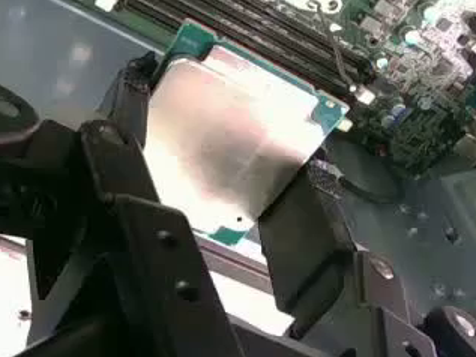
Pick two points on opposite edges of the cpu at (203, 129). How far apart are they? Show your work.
Real size: about 4.2 cm
Opposite edges: (148, 99), (290, 178)
Size in the image = sqrt((290 - 148)^2 + (178 - 99)^2) = 162 px
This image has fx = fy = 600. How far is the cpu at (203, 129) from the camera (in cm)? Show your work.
Depth = focal length * real size / size in the image = 600 * 4.2 / 162 = 15.6 cm
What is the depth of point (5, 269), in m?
0.438
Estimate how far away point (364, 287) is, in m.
0.112
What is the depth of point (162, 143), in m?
0.147
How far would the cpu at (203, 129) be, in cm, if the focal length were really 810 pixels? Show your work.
Depth = focal length * real size / size in the image = 810 * 4.2 / 162 = 21.0 cm
